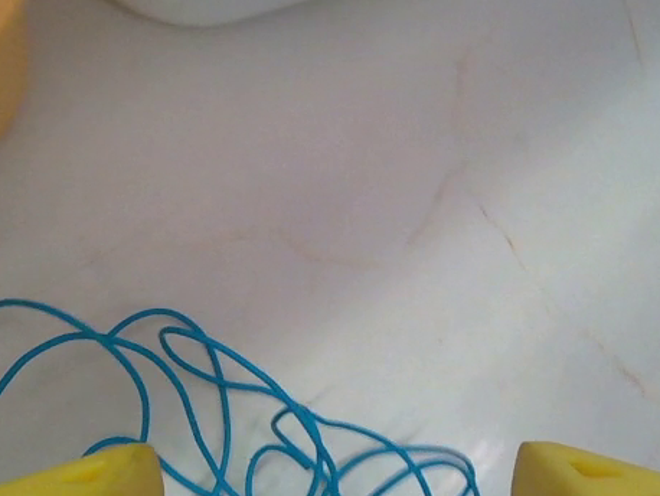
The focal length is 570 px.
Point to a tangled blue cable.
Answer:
(299,472)

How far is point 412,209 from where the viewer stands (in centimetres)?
21.2

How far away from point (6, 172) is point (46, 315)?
0.045 meters

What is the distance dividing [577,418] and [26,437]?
0.620ft

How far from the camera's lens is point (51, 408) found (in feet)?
0.520

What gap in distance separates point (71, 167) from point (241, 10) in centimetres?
7.5

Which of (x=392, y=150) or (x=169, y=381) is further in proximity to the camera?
(x=392, y=150)

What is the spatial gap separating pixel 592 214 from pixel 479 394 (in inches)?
3.79

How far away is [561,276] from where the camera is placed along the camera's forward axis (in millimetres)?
228

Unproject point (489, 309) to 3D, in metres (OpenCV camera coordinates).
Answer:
(0.060, 0.023, 0.213)

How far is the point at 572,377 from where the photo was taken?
0.715ft

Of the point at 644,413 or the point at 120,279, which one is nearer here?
the point at 120,279

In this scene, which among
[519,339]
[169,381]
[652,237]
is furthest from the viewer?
[652,237]

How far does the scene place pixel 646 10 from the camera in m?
0.283

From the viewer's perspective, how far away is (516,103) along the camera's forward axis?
24.1 centimetres

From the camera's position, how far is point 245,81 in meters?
0.202

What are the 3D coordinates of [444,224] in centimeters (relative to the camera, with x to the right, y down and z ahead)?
(4.3, -0.9, 21.5)

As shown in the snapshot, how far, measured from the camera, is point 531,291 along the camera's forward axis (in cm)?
22.1
